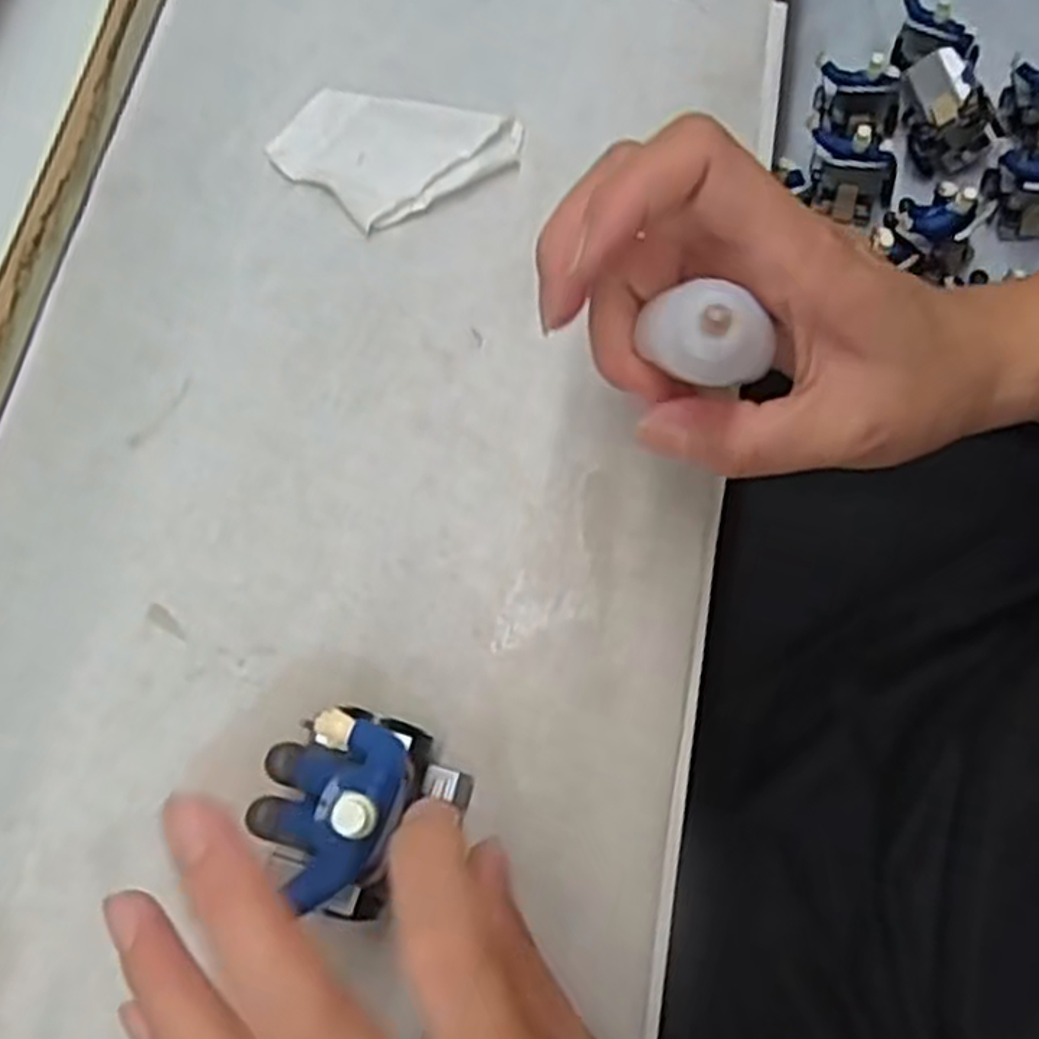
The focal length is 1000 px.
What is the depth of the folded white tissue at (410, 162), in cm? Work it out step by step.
Edge pixels: (277, 133), (514, 166)
Real size ~ 8.0 cm
Size in pixels = sqrt((514 - 277)**2 + (166 - 133)**2) = 239 px
Distance = focal length * real size / size in pixels = 1000 * 8.0 / 239 = 33.5 cm
